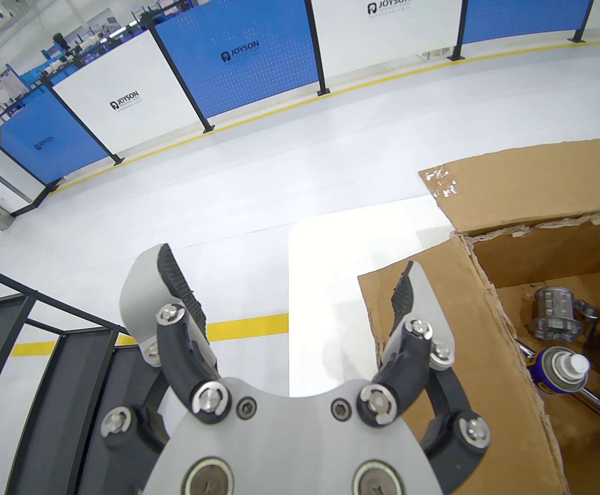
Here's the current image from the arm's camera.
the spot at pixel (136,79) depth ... 2223 mm
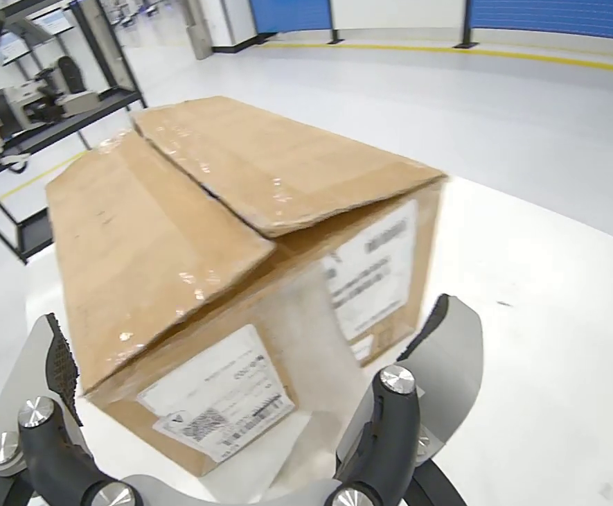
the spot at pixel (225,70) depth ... 3825 mm
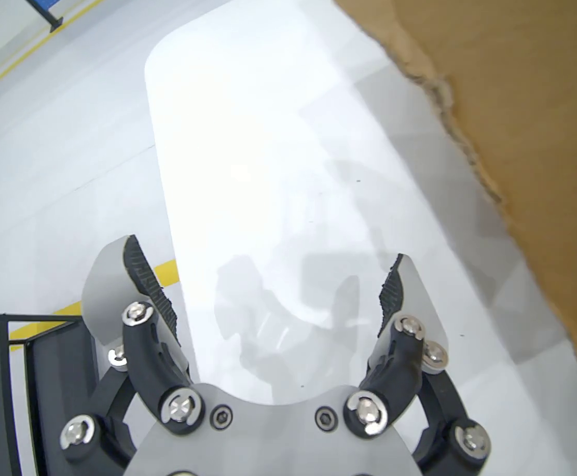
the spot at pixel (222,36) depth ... 261 mm
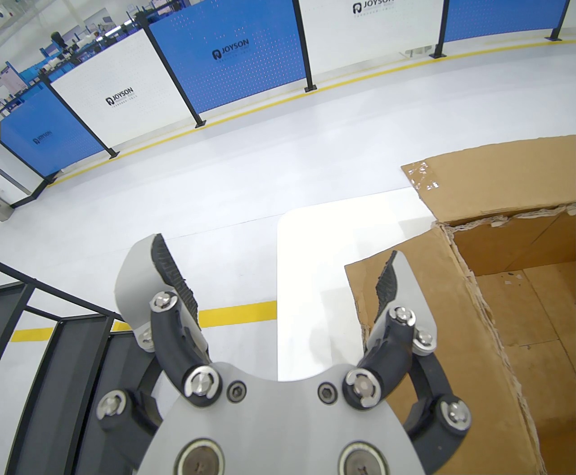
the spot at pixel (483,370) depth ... 161 mm
